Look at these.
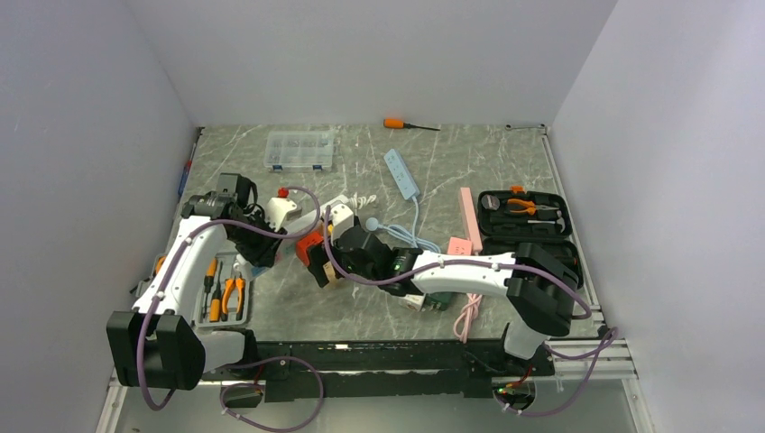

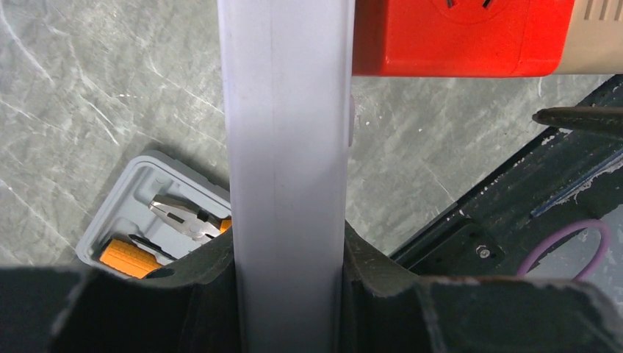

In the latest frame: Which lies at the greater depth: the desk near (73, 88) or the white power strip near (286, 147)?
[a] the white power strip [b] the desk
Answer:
[b] the desk
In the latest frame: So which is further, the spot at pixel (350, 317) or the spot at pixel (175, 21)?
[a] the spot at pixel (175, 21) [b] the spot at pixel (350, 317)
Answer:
[a] the spot at pixel (175, 21)
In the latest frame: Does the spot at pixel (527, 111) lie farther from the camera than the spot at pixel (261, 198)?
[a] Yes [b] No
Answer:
[a] Yes
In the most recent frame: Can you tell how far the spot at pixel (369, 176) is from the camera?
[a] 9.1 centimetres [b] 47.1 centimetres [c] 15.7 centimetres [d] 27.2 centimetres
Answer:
[d] 27.2 centimetres
